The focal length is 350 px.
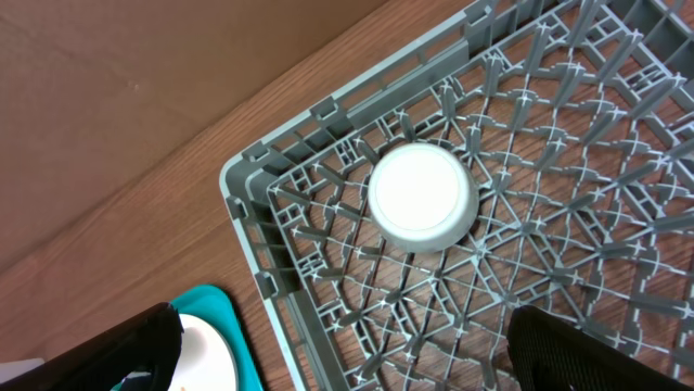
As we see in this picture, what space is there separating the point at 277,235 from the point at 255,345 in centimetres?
15.0

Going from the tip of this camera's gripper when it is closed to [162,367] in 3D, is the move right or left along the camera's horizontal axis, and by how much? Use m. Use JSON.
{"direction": "left", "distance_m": 0.045}

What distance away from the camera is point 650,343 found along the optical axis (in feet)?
1.074

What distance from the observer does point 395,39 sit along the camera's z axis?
0.486 metres

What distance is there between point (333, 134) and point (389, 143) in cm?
7.2

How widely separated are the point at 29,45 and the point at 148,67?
108 mm

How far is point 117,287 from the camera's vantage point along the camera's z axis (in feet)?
1.846

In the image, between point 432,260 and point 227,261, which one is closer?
point 432,260

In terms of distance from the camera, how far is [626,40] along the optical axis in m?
0.325

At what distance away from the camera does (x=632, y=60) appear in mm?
379

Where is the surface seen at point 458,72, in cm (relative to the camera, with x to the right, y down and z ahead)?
(14.1, -15.0, 43.2)

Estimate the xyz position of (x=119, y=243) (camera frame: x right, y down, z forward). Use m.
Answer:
(-0.371, 0.082, 0.579)

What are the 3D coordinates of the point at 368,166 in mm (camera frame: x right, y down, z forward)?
(31, -35, 452)

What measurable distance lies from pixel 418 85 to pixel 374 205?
0.170m

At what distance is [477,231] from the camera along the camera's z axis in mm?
393

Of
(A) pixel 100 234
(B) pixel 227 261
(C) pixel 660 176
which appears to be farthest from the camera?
(A) pixel 100 234

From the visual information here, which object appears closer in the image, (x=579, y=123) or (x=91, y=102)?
(x=579, y=123)

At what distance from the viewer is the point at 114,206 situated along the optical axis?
59.8 cm

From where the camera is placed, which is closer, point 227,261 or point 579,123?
point 579,123

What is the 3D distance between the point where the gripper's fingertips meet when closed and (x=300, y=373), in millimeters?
283

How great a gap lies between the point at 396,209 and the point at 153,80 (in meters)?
0.350

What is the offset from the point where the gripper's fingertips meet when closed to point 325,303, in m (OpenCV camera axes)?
(-0.022, 0.101, 0.343)

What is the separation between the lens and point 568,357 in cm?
7.1

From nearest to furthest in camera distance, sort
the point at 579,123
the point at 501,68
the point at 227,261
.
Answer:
the point at 579,123, the point at 501,68, the point at 227,261

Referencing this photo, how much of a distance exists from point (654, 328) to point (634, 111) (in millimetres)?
211

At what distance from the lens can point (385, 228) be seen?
0.347 metres

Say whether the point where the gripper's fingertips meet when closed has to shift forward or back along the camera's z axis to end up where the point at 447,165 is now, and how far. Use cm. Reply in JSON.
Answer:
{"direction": "forward", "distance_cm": 24.1}
